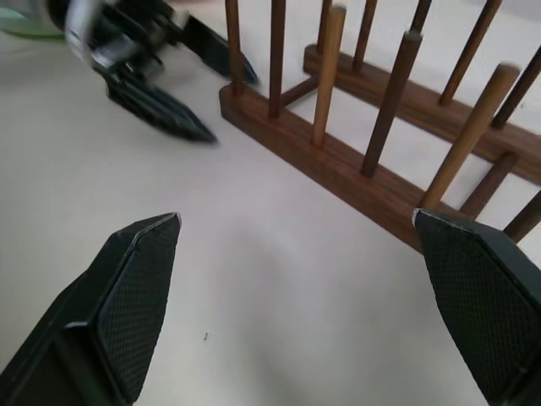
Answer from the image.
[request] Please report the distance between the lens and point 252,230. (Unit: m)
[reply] 0.180 meters
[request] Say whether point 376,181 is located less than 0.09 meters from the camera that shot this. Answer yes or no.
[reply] no
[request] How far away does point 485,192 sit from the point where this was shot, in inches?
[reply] 7.5 inches
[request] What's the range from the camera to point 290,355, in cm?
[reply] 13.9 centimeters
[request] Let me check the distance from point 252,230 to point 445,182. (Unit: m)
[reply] 0.098 meters
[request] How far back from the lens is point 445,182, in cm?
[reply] 15.4 centimeters
